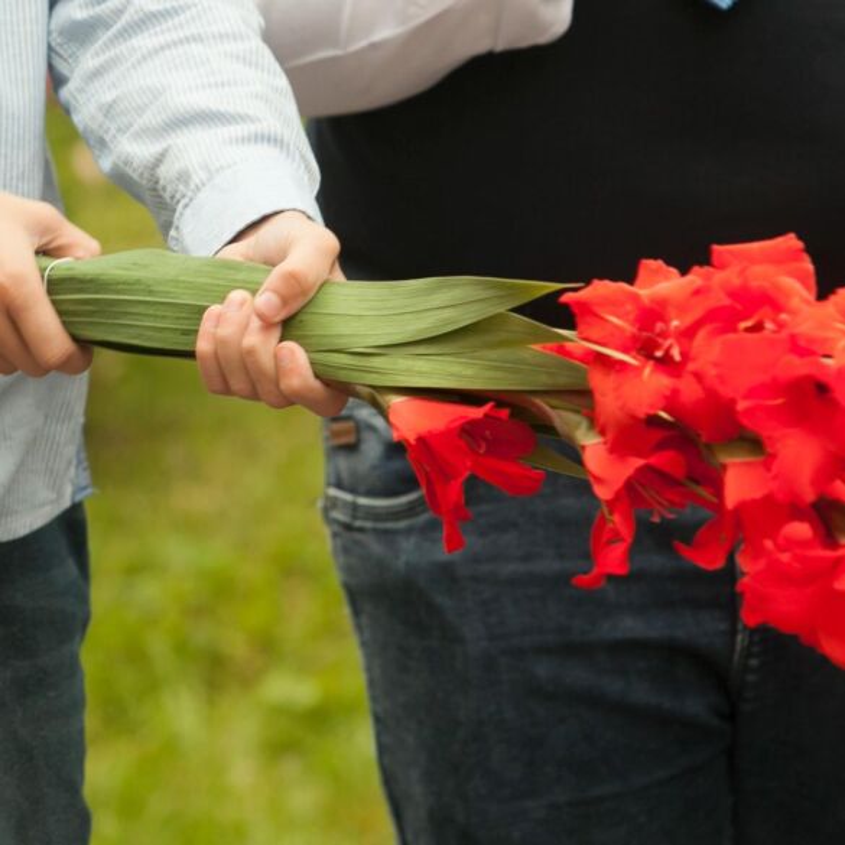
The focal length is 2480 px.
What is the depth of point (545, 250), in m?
1.488
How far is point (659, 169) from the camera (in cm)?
144.8
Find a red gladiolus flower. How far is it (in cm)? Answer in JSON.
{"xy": [685, 334], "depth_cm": 110.6}
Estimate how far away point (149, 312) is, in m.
1.231
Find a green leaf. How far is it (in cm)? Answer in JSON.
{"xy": [317, 324], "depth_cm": 121.6}
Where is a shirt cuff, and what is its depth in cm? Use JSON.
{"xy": [240, 204], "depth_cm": 127.0}
